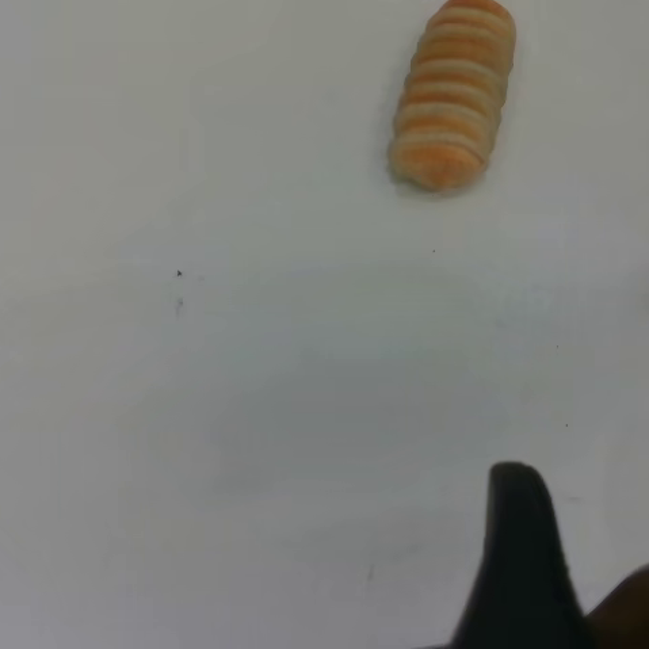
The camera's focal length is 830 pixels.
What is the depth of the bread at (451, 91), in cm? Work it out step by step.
Real size ≈ 6.2 cm
Edge pixels: (407, 81), (502, 104)
Apparent size = √((502 − 407)² + (104 − 81)²) = 98 px
Distance from the camera = focal length × real size / apparent size = 830 × 6.2 / 98 = 52.5 cm
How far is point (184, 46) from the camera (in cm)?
58.6
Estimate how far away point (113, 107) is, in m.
0.56
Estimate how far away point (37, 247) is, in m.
0.51
